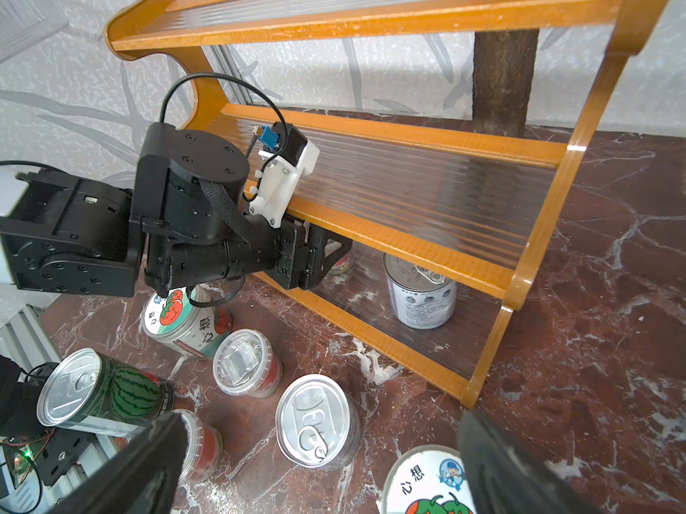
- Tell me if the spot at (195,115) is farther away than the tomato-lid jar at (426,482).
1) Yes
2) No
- 1) Yes
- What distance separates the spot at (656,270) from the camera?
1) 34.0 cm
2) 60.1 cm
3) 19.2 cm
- 1) 34.0 cm
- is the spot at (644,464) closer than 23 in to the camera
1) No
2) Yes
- 2) Yes
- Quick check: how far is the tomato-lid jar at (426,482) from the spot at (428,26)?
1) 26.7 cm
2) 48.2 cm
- 1) 26.7 cm
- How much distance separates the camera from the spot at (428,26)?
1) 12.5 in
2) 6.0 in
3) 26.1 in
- 2) 6.0 in
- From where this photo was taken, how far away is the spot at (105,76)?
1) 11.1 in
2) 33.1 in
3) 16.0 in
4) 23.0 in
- 4) 23.0 in
